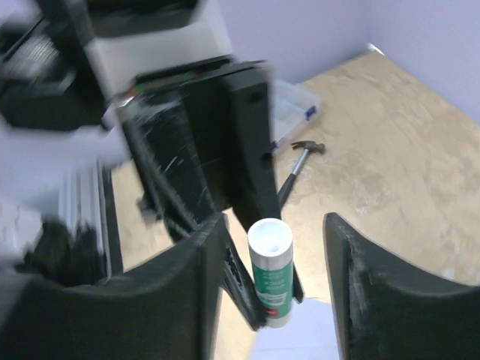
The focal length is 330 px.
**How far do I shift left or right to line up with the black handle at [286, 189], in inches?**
0.6 in right.

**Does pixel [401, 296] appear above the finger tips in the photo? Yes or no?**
No.

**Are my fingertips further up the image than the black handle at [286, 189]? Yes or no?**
No.

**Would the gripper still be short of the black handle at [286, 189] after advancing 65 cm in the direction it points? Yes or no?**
No.

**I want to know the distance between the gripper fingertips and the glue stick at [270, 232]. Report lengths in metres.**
About 0.005 m.

